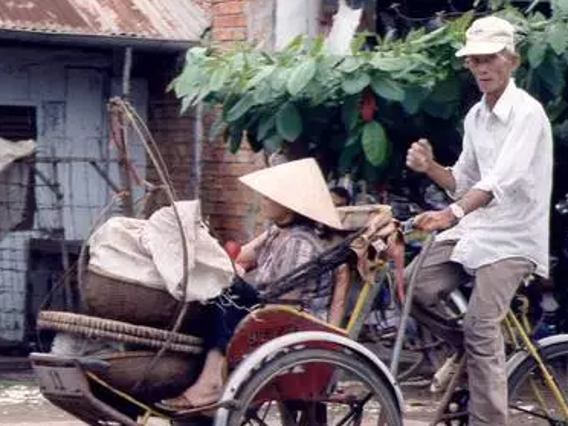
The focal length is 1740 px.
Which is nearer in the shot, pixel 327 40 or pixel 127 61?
pixel 327 40

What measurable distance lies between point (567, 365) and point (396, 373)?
2.60 ft

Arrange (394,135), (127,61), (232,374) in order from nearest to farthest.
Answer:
1. (232,374)
2. (394,135)
3. (127,61)

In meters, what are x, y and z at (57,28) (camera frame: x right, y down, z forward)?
(-1.71, -1.39, 13.13)

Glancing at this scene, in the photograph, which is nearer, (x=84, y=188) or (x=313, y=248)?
(x=313, y=248)

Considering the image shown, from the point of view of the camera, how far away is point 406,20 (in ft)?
43.2

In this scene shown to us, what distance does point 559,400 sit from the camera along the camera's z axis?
744cm

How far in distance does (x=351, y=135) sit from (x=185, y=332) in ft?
14.2

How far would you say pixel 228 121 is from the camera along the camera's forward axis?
11291 mm

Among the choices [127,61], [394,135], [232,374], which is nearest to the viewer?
[232,374]

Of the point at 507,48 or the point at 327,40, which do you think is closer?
the point at 507,48

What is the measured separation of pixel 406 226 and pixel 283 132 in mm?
3873

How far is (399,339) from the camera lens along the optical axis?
7072mm

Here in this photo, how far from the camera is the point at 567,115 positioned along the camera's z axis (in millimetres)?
10988

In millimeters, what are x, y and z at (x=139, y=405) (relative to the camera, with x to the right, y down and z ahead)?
(-546, 728, 6565)

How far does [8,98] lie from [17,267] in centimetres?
142

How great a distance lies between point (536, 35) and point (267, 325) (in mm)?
4139

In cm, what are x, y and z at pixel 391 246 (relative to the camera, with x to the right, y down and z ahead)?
(43, 13, 691)

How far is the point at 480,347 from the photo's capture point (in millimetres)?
7088

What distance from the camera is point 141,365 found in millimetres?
6510

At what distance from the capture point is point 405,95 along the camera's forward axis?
10637 millimetres

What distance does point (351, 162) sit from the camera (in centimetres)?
1107

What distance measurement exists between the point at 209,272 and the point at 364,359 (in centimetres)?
69
